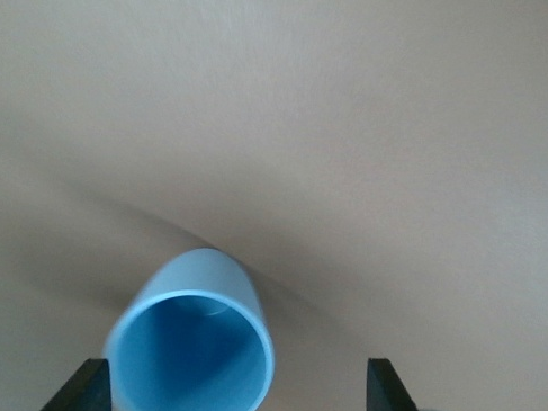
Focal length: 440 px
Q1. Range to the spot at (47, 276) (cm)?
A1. Around 28.4 cm.

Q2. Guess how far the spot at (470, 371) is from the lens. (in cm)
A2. Looks like 33.9 cm.

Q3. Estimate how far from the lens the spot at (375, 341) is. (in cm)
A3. It's about 32.5 cm away.

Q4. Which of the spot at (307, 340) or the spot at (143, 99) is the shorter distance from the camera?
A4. The spot at (143, 99) is closer to the camera.

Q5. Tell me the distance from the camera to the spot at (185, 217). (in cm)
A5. The spot at (185, 217) sits about 28.9 cm away.

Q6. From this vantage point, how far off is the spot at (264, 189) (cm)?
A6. The depth is 28.9 cm.

